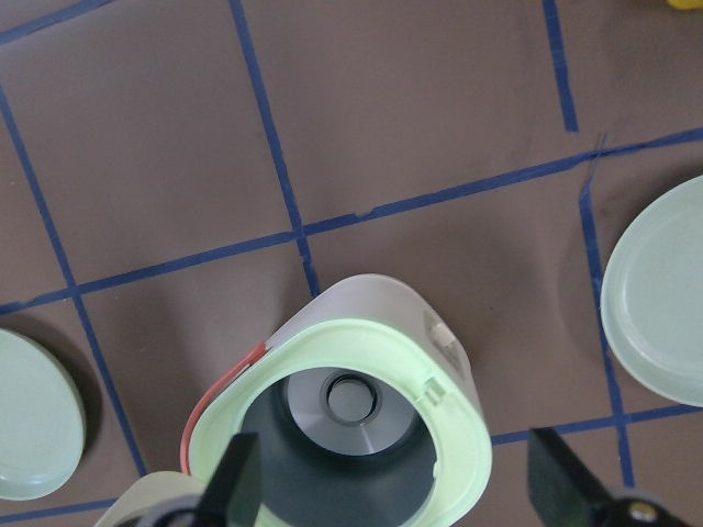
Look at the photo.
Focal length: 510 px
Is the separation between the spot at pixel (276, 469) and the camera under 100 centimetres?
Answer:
yes
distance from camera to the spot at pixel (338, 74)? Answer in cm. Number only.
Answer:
42
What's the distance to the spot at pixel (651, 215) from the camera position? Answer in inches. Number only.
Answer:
16
